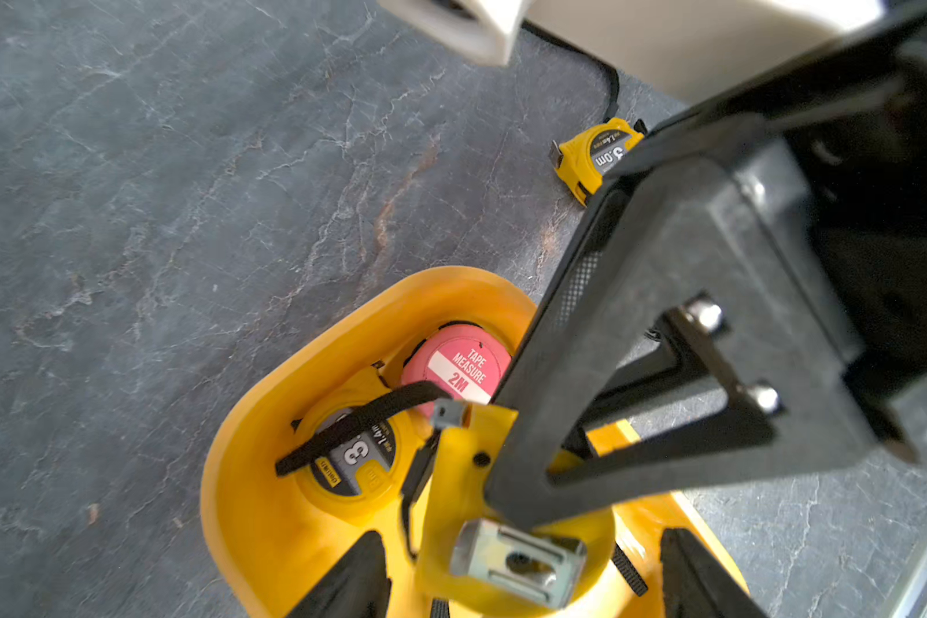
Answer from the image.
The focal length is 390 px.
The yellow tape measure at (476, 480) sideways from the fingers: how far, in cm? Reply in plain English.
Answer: The lateral offset of the yellow tape measure at (476, 480) from the gripper fingertips is 1.1 cm to the left.
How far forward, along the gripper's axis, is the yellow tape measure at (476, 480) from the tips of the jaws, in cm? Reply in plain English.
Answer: The remaining forward travel before the fingers are even with the yellow tape measure at (476, 480) is 0.8 cm.
